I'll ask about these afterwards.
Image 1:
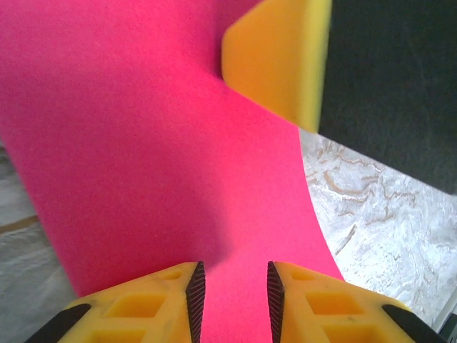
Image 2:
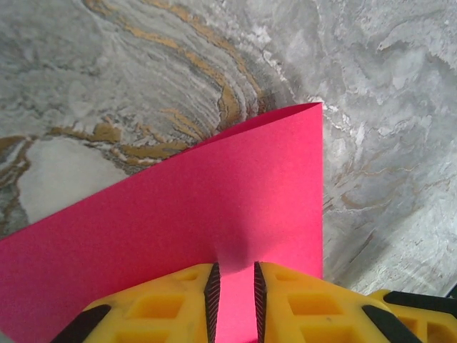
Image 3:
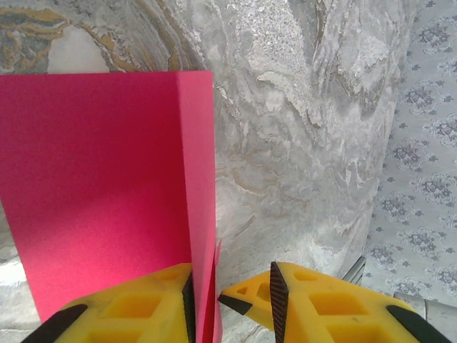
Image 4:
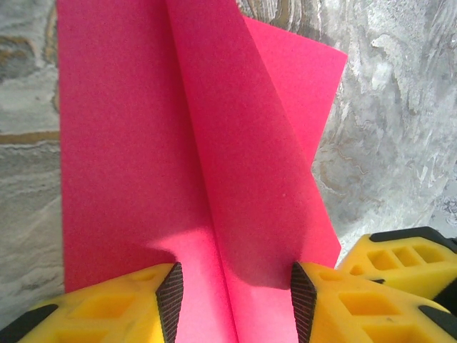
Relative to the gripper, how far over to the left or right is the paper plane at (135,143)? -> Left: 2.4 centimetres.
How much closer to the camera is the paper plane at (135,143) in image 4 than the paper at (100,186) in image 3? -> 3.2 centimetres.
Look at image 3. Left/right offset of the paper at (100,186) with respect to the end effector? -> Left: 4.8 centimetres.
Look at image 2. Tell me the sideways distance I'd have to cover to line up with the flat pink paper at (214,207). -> Left: 0.6 centimetres.
